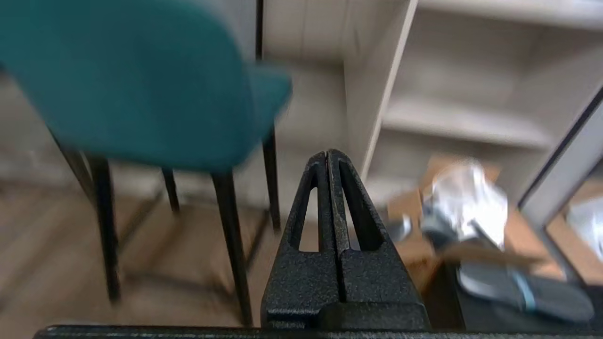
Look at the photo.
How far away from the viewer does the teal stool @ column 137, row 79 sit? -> 38 cm
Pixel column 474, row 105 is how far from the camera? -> 110 cm
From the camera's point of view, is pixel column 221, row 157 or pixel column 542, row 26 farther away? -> pixel column 542, row 26
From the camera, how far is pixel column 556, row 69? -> 97 cm
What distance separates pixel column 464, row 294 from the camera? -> 71 cm
